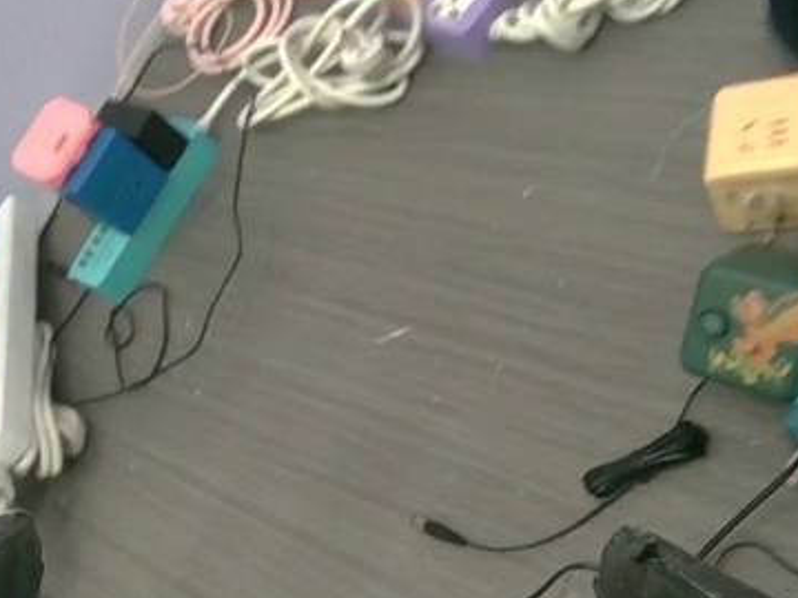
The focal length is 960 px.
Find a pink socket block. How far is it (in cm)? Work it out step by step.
Location: (49, 151)
Opposite edges: (31, 177), (81, 103)
Size in pixels = sqrt((81 - 31)**2 + (177 - 103)**2) = 89 px
Real size ~ 6.8 cm
Distance from the camera = focal length * real size / size in pixels = 960 * 6.8 / 89 = 73.3 cm
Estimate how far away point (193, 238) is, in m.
0.771
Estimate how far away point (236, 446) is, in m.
0.658
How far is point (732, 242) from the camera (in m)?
0.522
